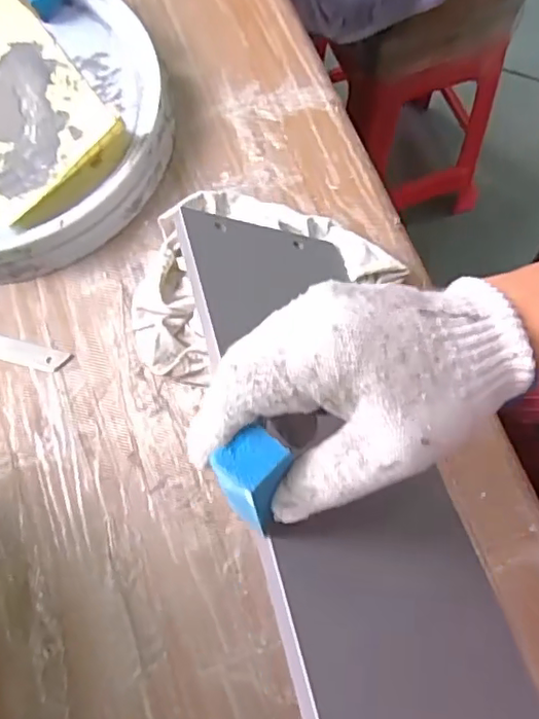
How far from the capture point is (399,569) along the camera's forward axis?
0.942ft

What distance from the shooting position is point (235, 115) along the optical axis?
55.2 centimetres

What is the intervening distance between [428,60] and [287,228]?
2.497ft

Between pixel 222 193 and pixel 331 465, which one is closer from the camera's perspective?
pixel 331 465

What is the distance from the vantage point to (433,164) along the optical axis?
1540 millimetres

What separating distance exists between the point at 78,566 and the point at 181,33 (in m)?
0.49

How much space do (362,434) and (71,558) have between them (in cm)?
27.7

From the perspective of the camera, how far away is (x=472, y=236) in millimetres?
1432

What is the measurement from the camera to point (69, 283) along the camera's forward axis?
49.2 centimetres

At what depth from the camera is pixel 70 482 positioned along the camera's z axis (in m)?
0.43

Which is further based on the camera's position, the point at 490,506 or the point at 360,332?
the point at 490,506

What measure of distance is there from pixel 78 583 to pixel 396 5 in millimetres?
803

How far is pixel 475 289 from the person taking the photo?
25.7 cm

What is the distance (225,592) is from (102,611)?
8.7cm

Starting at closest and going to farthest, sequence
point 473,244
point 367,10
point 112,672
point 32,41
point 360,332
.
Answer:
point 360,332
point 112,672
point 32,41
point 367,10
point 473,244

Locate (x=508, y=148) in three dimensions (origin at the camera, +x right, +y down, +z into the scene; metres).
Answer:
(0.604, -0.521, 1.539)

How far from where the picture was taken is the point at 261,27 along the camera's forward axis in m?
0.59

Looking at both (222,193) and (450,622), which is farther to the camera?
(222,193)

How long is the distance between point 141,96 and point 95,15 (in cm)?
9.9

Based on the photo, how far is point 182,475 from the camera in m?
0.43

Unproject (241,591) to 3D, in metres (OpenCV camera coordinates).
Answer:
(-0.020, 0.163, 0.401)

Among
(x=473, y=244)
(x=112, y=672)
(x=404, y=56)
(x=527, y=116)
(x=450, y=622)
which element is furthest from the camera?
(x=527, y=116)

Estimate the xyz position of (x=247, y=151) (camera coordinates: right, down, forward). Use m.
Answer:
(-0.018, -0.174, 0.533)
